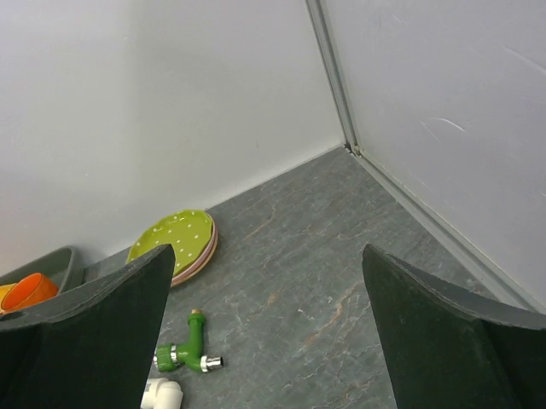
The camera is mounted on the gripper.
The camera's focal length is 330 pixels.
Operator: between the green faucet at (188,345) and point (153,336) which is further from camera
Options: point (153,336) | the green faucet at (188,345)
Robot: the green faucet at (188,345)
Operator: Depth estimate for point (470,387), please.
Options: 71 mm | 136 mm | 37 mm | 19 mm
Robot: 71 mm
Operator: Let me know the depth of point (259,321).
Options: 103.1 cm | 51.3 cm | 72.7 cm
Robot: 51.3 cm
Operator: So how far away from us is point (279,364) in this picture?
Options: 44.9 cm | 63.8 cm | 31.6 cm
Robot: 44.9 cm
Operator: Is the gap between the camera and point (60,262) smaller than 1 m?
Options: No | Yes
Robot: Yes
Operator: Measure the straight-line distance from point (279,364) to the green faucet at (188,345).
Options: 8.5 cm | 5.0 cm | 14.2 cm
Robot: 14.2 cm
